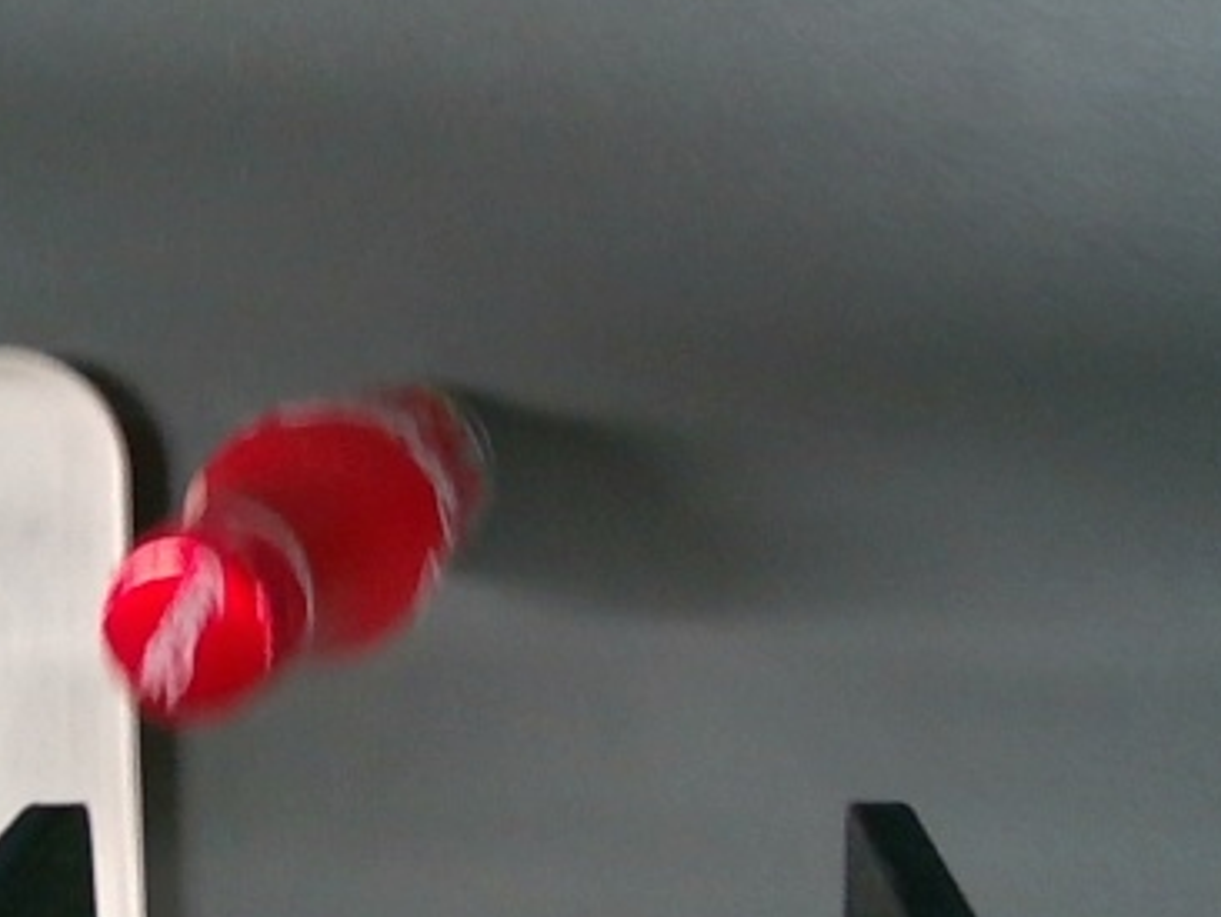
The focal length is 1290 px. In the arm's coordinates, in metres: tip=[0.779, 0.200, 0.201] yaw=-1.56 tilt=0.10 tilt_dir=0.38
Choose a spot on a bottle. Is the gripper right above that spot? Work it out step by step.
Bottle: at (315, 535)
Where the gripper would land: (531, 549)
Error right in the image ≈ -0.032 m
Error up in the image ≈ 0.025 m
Image right, in the arm's axes = (cos(yaw), sin(yaw)) = (cos(-1.56), sin(-1.56)) = (0.011, -1.000)
Image up, in the arm's axes = (-sin(yaw), cos(yaw)) = (1.000, 0.011)
Move = error right × image right + error up × image up = -0.032 × (0.011, -1.000) + 0.025 × (1.000, 0.011) = (0.025, 0.032) m
Target = tip + move = (0.779, 0.200) + (0.025, 0.032) = (0.804, 0.232) m
Distance to move = √(0.025² + 0.032²) = 0.041 m
Lined up (within 0.02 m)? 0.041 ≥ 0.02, so no
